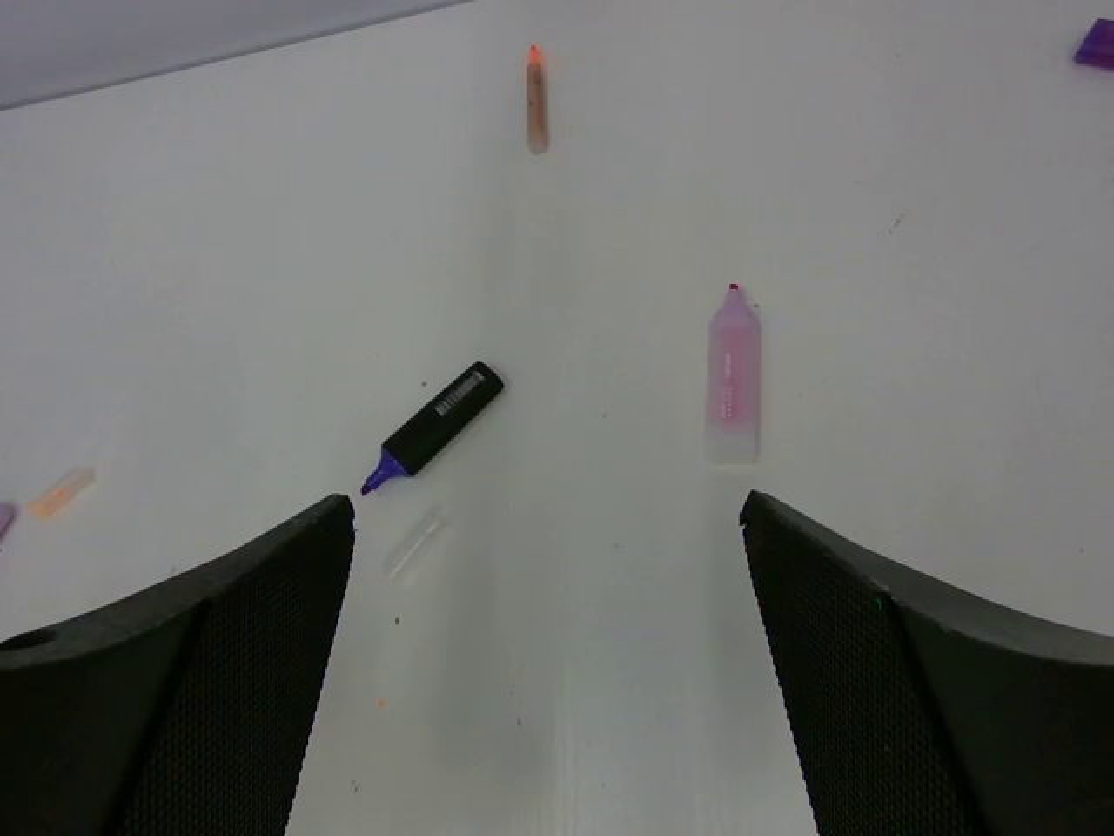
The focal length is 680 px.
Prompt: How far should the jaws open to grab the pale pink-lilac pen?
Response: 2.7cm

Prompt: At what distance from the camera does the pale pink-lilac pen appear?
Response: 35.8cm

